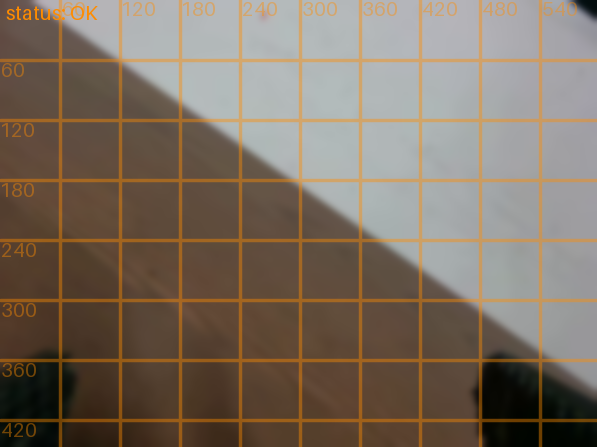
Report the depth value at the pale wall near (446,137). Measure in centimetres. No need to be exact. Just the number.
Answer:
56
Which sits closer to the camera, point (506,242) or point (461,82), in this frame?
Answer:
point (461,82)
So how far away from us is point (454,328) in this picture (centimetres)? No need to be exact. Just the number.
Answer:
55
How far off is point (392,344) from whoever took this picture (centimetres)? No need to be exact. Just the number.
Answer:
44
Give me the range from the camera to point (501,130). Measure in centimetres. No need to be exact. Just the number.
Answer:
54
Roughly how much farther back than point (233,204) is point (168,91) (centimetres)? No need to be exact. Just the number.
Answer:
12
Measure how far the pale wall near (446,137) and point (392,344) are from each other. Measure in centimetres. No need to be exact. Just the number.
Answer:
28
